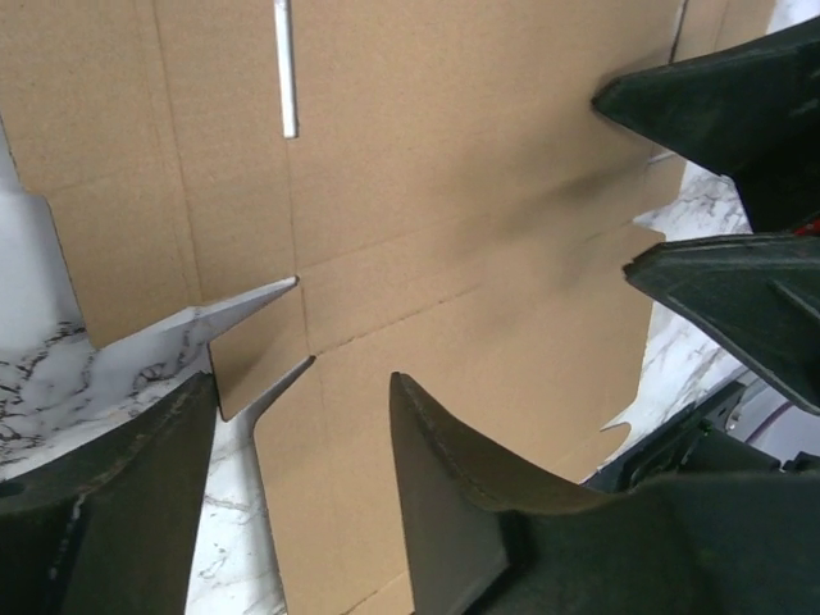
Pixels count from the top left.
**Compared with the jaws, is the cardboard near column 452, row 195 on the left or the right? Answer in JSON.**
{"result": "right"}

**Tell me how much farther the gripper must advance to line up with the cardboard near column 452, row 195. Report lengths in millimetres. Answer in JSON.**
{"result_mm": 74}

